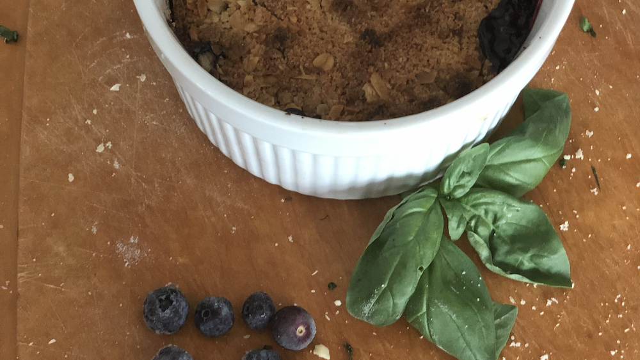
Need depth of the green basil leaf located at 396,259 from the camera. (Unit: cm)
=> Approx. 24.9 centimeters
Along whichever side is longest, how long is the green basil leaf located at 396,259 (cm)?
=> Approx. 4.6 centimeters
